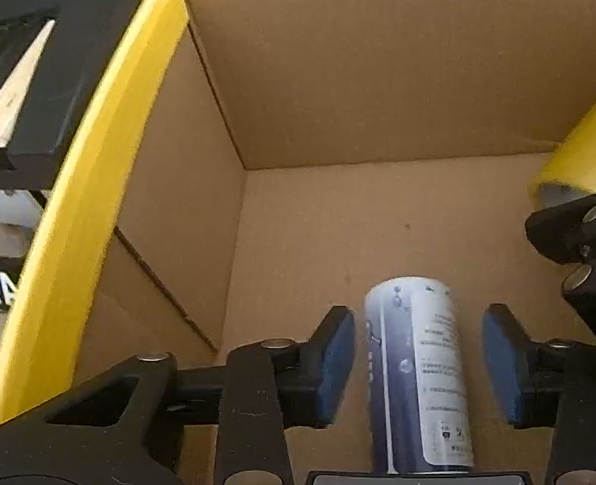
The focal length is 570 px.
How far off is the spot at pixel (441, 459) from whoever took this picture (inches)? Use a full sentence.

The estimated depth of the spot at pixel (441, 459) from the camera is 6.2 in.

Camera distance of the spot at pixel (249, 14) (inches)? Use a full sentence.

Looking through the camera, the spot at pixel (249, 14) is about 7.8 in away.

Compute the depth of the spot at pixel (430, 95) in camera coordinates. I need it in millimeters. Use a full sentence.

The depth of the spot at pixel (430, 95) is 221 mm.

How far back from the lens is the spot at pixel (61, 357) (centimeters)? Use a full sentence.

In camera coordinates, the spot at pixel (61, 357) has a depth of 12.6 cm.

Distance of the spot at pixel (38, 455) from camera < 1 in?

Nope

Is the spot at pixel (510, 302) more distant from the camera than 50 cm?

Nope

